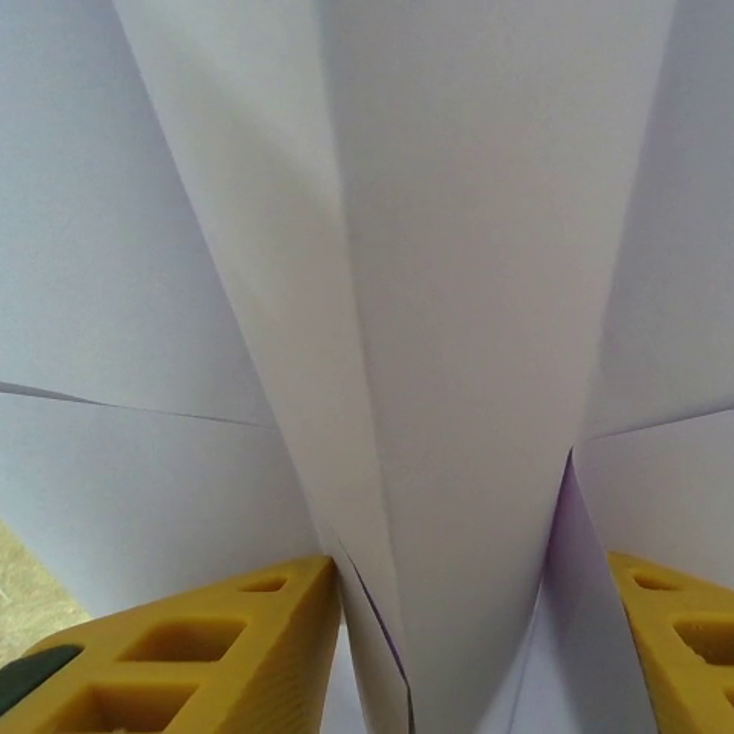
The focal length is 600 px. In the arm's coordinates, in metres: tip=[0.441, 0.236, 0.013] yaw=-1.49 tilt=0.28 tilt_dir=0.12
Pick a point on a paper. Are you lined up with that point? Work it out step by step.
Paper: pixel (721, 496)
Spot straight below the gripper: (461, 580)
Error right in the image ~ 0.038 m
Error up in the image ~ 0.015 m
Image right, in the arm's axes = (cos(yaw), sin(yaw)) = (cos(-1.49), sin(-1.49)) = (0.081, -0.997)
Image up, in the arm's axes = (-sin(yaw), cos(yaw)) = (0.997, 0.081)
Move = error right * image right + error up * image up = 0.038 * (0.081, -0.997) + 0.015 * (0.997, 0.081) = (0.018, -0.037) m
New position = tip + move = (0.441, 0.236) + (0.018, -0.037) = (0.459, 0.199) m
Length of the move = sqrt(0.018**2 + (-0.037)**2) = 0.041 m
Lined up (within 0.02 m)? 0.041 >= 0.02, so no
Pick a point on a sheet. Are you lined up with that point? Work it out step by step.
Sheet: pixel (142, 505)
Spot straight below the gripper: (461, 580)
Error right in the image ~ -0.049 m
Error up in the image ~ 0.011 m
Image right, in the arm's axes = (cos(yaw), sin(yaw)) = (cos(-1.49), sin(-1.49)) = (0.081, -0.997)
Image up, in the arm's axes = (-sin(yaw), cos(yaw)) = (0.997, 0.081)
Move = error right * image right + error up * image up = -0.049 * (0.081, -0.997) + 0.011 * (0.997, 0.081) = (0.007, 0.050) m
New position = tip + move = (0.441, 0.236) + (0.007, 0.050) = (0.448, 0.286) m
Length of the move = sqrt(0.007**2 + 0.050**2) = 0.050 m
Lined up (within 0.02 m)? 0.050 >= 0.02, so no
